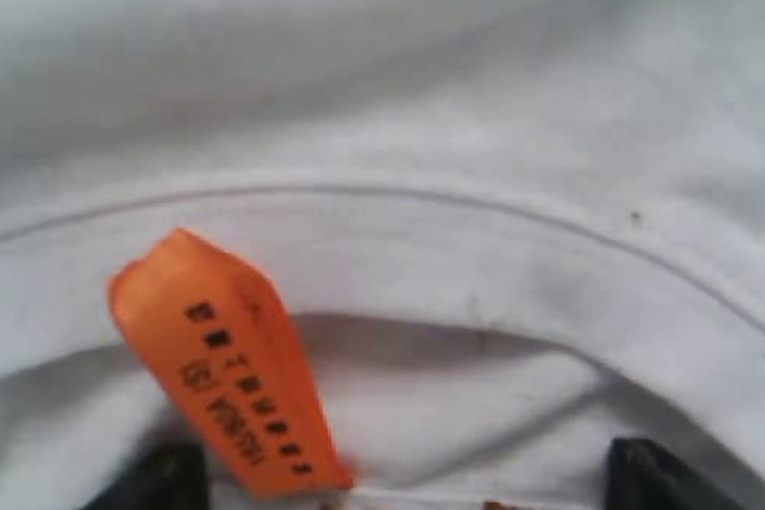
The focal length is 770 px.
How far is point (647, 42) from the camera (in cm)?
9.8
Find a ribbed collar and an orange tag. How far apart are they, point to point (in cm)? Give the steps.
Ribbed collar: at (525, 265), depth: about 10.1 cm
Orange tag: at (230, 368), depth: about 9.6 cm
Offset in the image plane: about 4.0 cm
Depth offset = 10.1 - 9.6 = 0.5 cm
Total distance = sqrt(offset in the image plane^2 + depth offset^2) = sqrt(4.0^2 + 0.5^2) = 4.0 cm
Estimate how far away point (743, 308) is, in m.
0.107
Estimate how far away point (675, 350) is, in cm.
10.6
